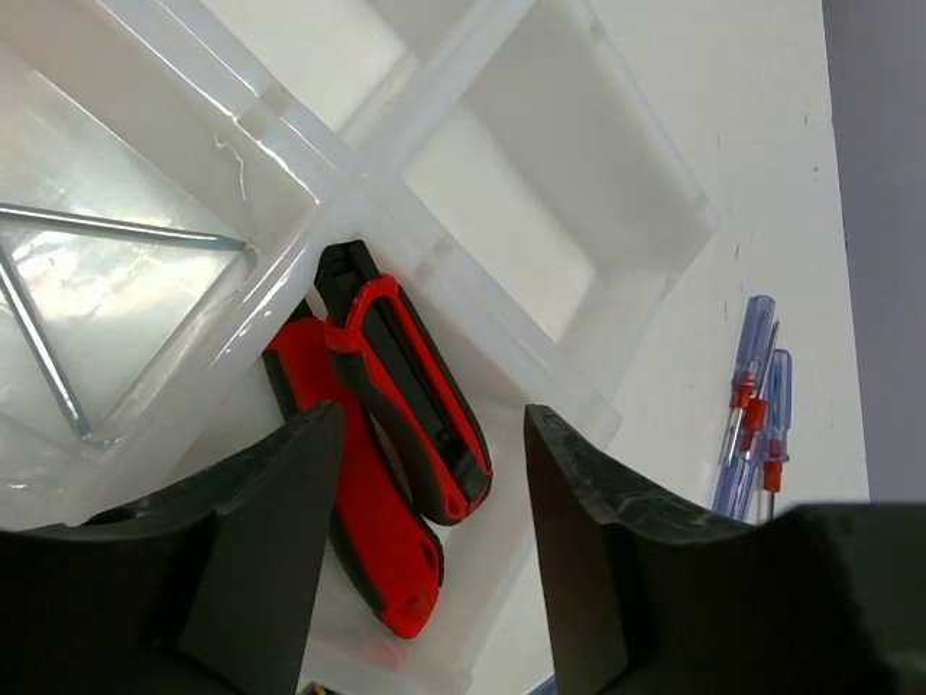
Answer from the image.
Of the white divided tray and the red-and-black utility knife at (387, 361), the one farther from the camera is the white divided tray.
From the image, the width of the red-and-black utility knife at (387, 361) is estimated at 3.2 centimeters.
